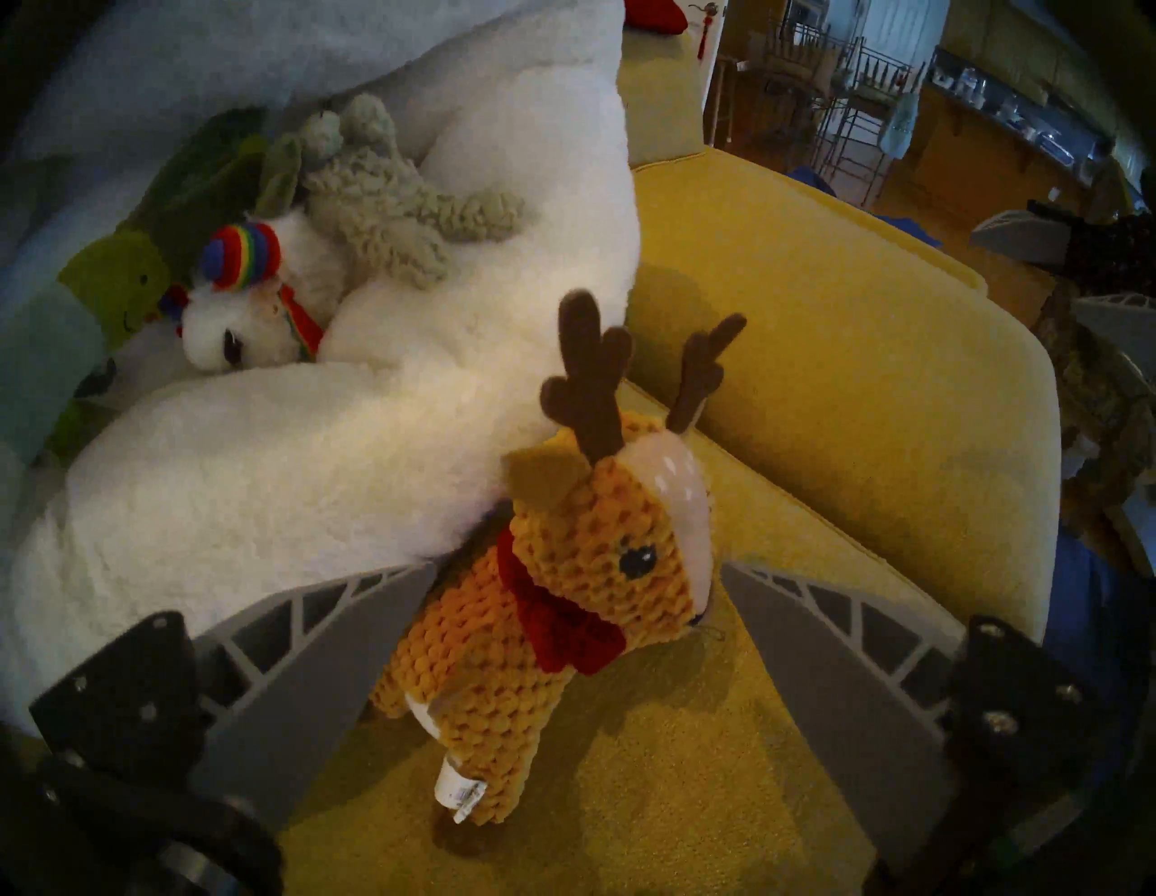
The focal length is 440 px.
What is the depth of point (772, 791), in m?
0.166
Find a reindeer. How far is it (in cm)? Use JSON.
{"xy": [599, 571], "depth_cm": 12.2}
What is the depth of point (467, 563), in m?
0.164
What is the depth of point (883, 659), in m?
0.066
